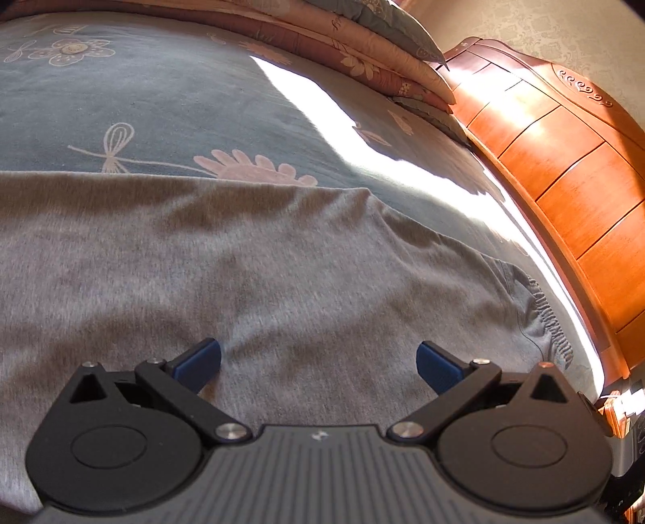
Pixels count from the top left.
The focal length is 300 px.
1. How far away does the point at (332, 103) sit from the point where this was shot, in metres?
0.52 metres.
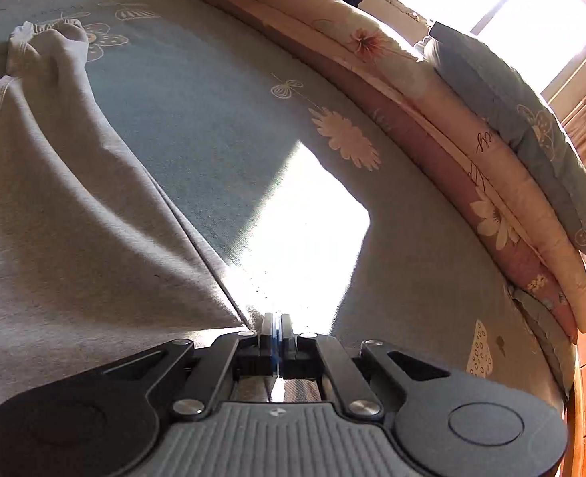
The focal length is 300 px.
2. How far away does the point at (237, 61) sit from the point where this was shot, in metres?
0.47 metres.
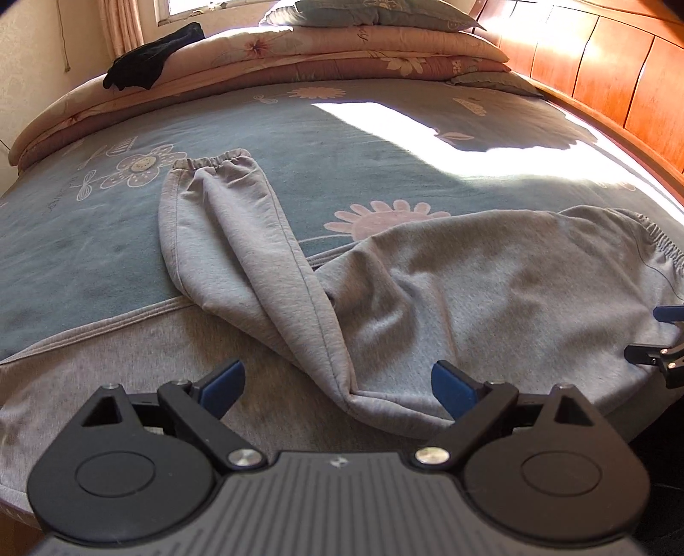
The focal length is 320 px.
3. How far away does the point at (523, 281) sit from the point where this was shot, in metres?
0.26 metres.
